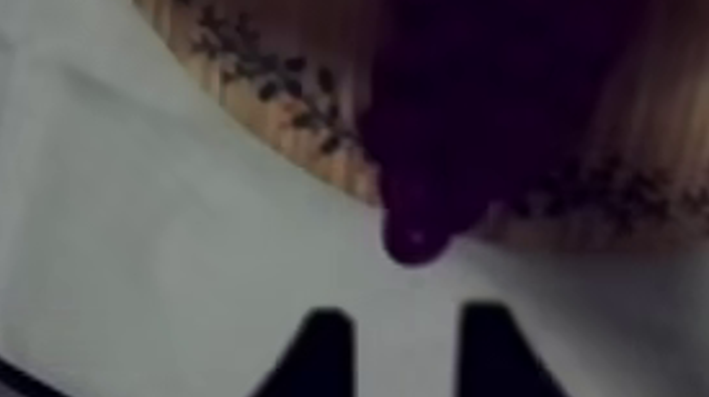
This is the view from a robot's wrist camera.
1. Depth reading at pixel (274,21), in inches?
11.7 inches
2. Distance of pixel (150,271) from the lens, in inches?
13.8 inches
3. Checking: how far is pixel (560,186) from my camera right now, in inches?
11.3 inches
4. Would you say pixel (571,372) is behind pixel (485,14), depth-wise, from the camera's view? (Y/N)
Y
